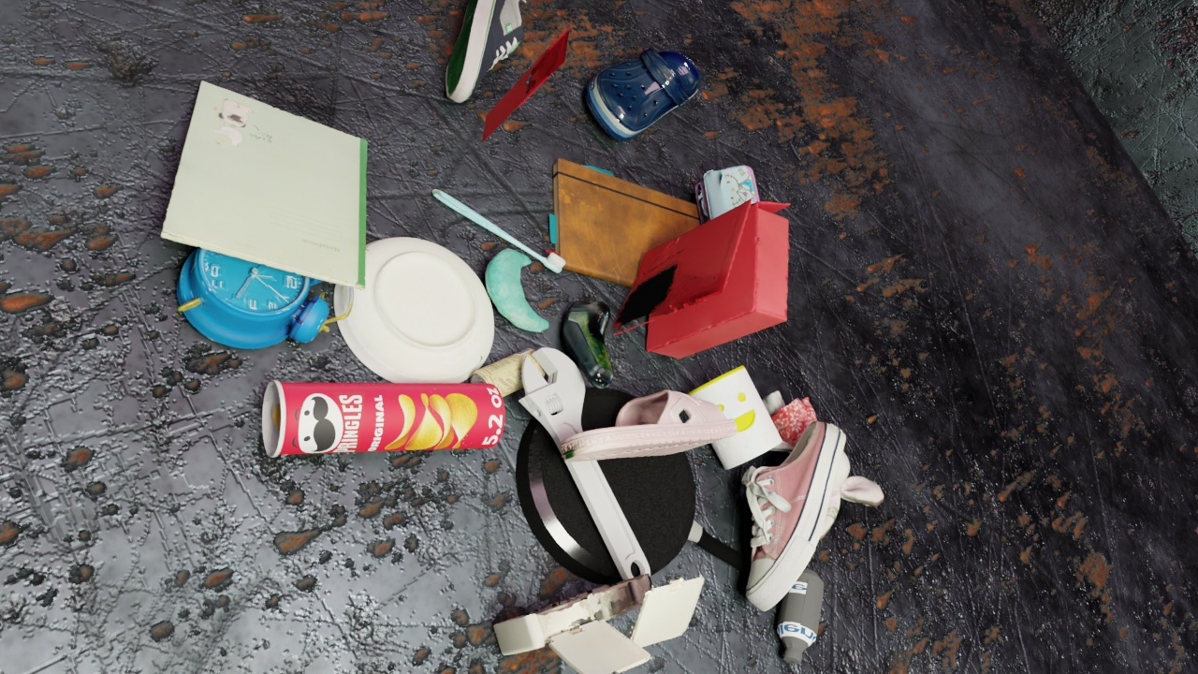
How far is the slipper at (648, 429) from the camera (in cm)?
93.1
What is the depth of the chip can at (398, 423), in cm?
83.3
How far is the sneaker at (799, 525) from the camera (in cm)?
100.7
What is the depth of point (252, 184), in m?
0.859
